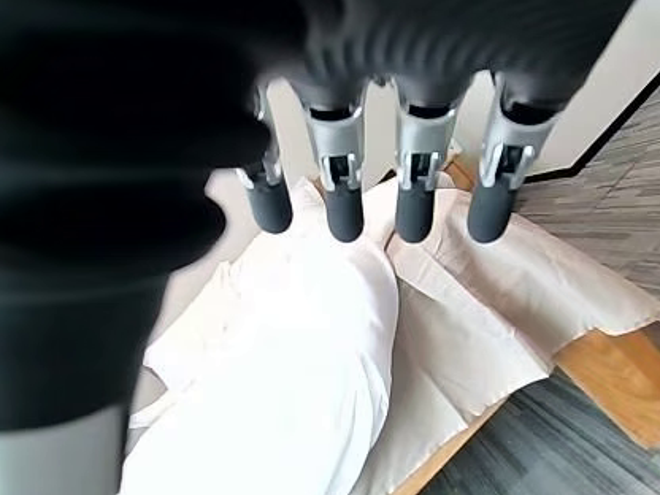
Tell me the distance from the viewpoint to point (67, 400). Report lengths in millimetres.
59
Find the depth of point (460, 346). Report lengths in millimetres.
649
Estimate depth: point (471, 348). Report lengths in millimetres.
646
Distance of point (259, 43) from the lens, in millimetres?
65
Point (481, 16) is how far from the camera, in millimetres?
73
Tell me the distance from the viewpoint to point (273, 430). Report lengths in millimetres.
621
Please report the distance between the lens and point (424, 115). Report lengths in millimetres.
129
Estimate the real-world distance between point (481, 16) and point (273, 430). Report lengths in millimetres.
616
